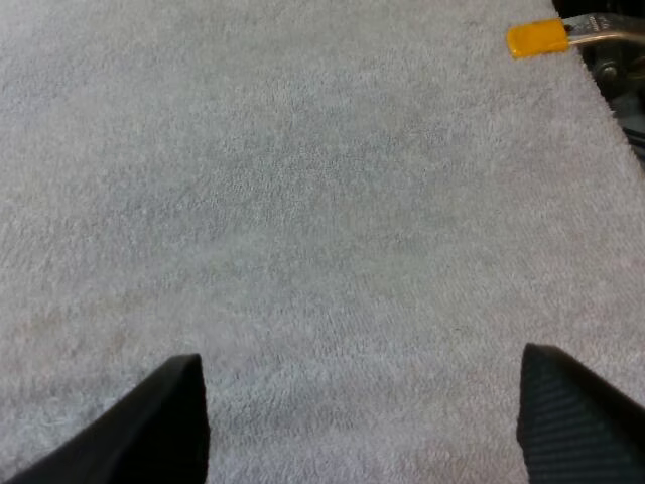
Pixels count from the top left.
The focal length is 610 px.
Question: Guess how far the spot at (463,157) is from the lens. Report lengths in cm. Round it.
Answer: Approx. 32 cm

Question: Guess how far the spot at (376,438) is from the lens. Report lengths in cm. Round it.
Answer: Approx. 25 cm

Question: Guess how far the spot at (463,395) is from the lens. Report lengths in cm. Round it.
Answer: Approx. 25 cm

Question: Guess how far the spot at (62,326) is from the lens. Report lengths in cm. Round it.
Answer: Approx. 31 cm

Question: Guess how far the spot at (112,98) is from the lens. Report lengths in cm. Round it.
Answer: Approx. 40 cm

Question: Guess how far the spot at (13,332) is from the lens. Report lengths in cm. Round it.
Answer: Approx. 31 cm

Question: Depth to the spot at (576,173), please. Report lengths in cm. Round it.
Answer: Approx. 30 cm

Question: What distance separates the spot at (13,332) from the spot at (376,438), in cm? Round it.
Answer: Approx. 19 cm

